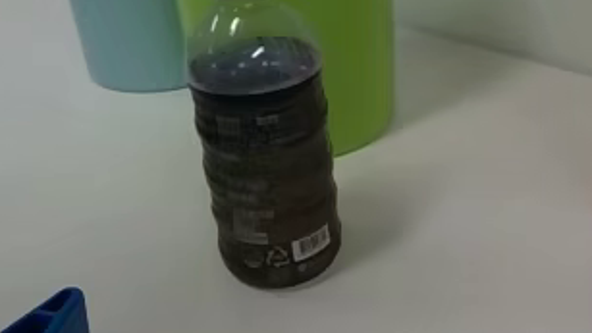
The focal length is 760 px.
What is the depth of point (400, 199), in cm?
48.1
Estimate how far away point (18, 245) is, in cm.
45.7
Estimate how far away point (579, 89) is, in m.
0.598
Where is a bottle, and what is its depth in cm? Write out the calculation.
Location: (255, 79)
Opposite edges: (195, 120), (324, 104)
Apparent span = √((324 − 195)² + (120 − 104)²) = 130 px
True span ≈ 6.4 cm
Distance = focal length × true span ÷ apparent span = 760 × 6.4 ÷ 130 = 37.4 cm
